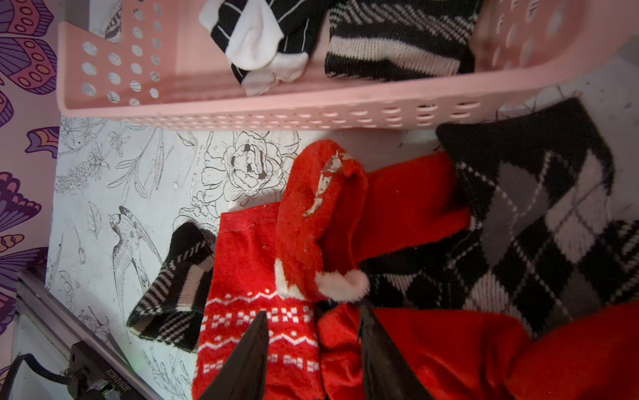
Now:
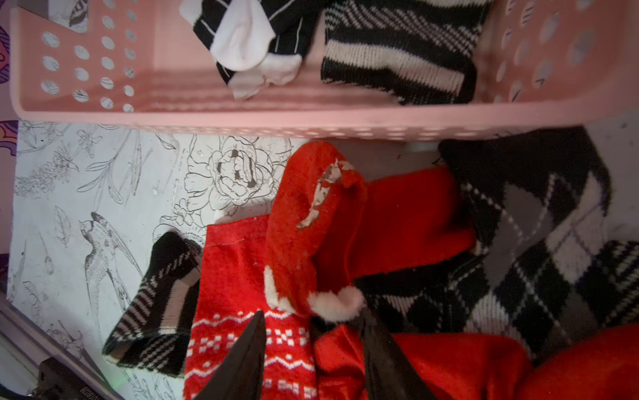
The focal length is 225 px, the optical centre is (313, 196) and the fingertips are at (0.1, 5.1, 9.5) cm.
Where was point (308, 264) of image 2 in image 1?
[314, 246]
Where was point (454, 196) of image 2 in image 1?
[452, 179]
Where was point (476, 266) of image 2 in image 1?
[474, 244]
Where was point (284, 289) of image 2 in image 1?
[292, 277]
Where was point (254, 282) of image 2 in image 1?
[262, 264]
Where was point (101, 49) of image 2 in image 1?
[131, 56]
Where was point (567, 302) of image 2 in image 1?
[569, 281]
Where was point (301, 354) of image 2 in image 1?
[305, 330]
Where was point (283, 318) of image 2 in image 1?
[289, 297]
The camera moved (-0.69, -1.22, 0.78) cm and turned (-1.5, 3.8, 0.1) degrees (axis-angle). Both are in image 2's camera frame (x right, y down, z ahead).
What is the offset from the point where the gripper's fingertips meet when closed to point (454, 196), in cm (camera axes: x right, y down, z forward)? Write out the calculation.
In image 1: (452, 179)
Lens distortion: small
With the camera's turn undone = (452, 179) rotated by (1.5, -3.8, -0.1) degrees = (432, 174)
Disparity in x = 432 - 454 = -22 px
Pixels from centre = 432 - 313 = 119 px
Depth = (focal length * move right - pixels from centre * move ahead) / disparity = (225 * (-0.69) - 119 * 0.78) / (-22) = (-155.25 - 92.82) / (-22) = -248.07 / (-22) = 11.3 cm
Right of the camera = (x - centre x) * depth / focal length = (454 - 313) * 11.3 / 225 = 7.1 cm
Down from the camera = (y - centre y) * depth / focal length = (196 - 196) * 11.3 / 225 = 0.0 cm
Offset = (right, down, depth) - fingertips = (7.1, 0.0, 11.3) - (0.1, 5.1, 9.5) = (7.0, -5.1, 1.8) cm
Is that point where the fingertips would close? no
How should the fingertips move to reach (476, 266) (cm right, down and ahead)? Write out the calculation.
In image 1: (474, 244)
Lens distortion: small
With the camera's turn undone = (474, 244) rotated by (1.5, -3.8, -0.1) degrees = (452, 236)
Disparity in y = 236 - 266 = -30 px
Pixels from centre = 236 - 196 = 40 px
Depth = (focal length * move down - pixels from centre * move ahead) / disparity = (225 * (-1.22) - 40 * 0.78) / (-30) = (-274.5 - 31.2) / (-30) = -305.7 / (-30) = 10.2 cm
Right of the camera: about 7.4 cm
Down from the camera: about 3.0 cm
Offset = (right, down, depth) - fingertips = (7.4, 3.0, 10.2) - (0.1, 5.1, 9.5) = (7.3, -2.1, 0.7) cm
Is that point where the fingertips would close? no
